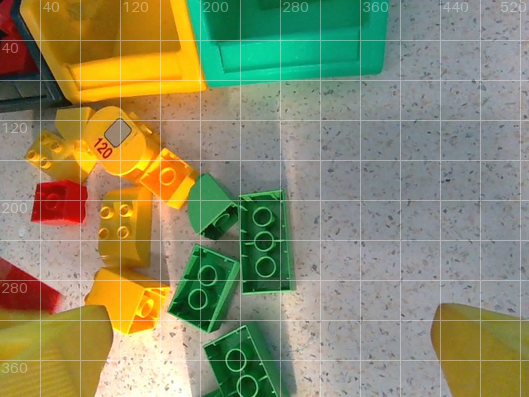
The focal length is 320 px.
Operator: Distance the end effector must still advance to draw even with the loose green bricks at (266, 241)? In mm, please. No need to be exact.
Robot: 113 millimeters ahead.
